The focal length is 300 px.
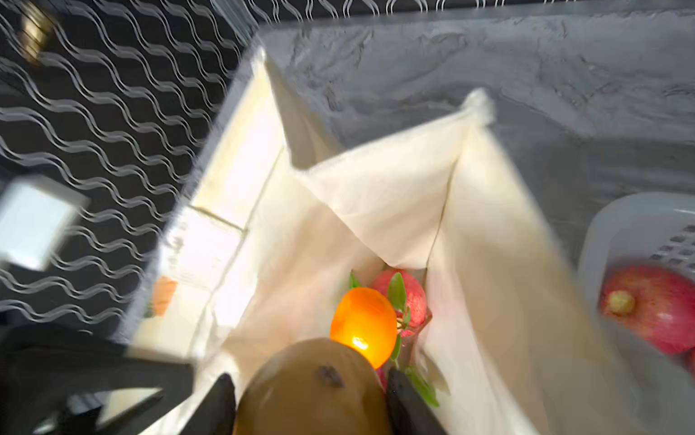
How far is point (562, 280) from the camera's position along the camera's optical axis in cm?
10.6

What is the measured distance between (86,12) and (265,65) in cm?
49.2

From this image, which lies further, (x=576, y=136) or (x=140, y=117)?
(x=140, y=117)

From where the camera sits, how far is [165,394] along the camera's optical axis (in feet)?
0.491

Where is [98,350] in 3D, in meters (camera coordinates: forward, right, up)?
(0.131, -0.119, -0.060)

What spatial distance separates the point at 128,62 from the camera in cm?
47.1

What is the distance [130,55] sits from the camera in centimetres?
47.0

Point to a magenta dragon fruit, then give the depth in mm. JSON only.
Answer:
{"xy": [415, 302], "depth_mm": 299}

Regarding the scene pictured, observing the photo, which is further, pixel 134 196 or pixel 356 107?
pixel 134 196

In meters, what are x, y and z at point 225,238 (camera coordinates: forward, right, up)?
(0.155, -0.066, -0.010)

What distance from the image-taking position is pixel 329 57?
51.9 cm

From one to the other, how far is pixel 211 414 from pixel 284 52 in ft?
1.974

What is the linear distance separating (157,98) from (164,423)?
1.799 feet

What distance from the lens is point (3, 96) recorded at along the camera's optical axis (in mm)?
343

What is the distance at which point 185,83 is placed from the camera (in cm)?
57.0

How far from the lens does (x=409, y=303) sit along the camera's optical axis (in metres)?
0.296

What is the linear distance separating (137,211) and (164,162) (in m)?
0.103

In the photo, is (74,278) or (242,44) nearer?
(74,278)
